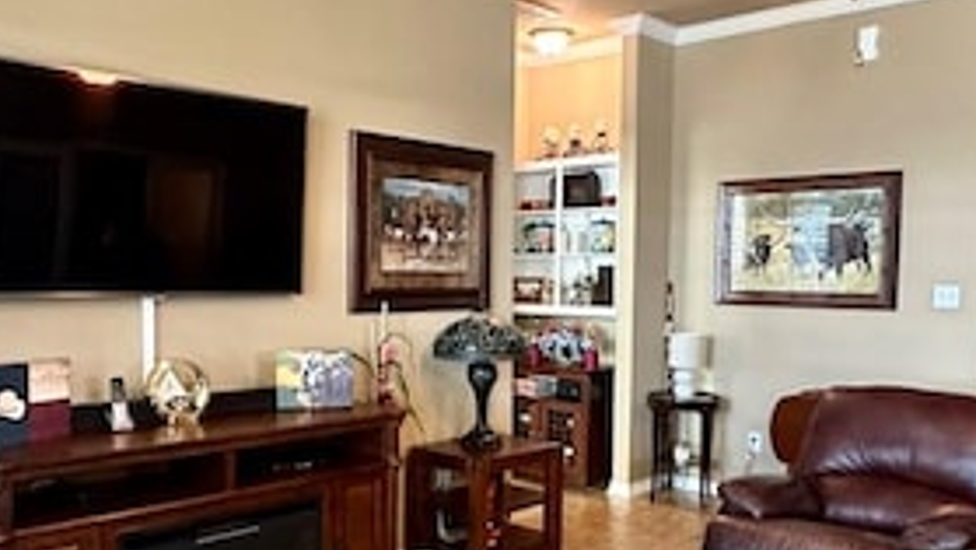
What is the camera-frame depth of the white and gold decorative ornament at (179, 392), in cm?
326.8
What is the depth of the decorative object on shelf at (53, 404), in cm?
288.1
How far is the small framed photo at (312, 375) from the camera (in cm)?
365.0
